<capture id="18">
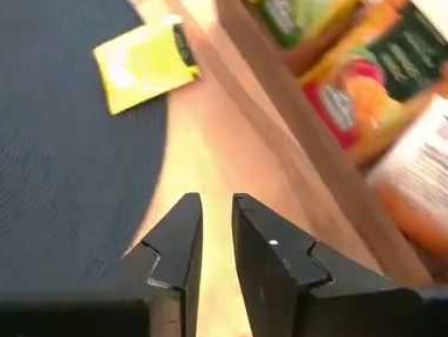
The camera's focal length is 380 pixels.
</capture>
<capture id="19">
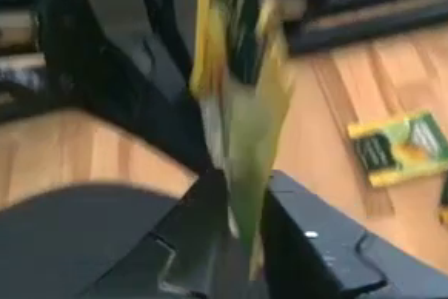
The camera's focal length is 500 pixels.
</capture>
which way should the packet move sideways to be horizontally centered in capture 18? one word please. right
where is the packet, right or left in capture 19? right
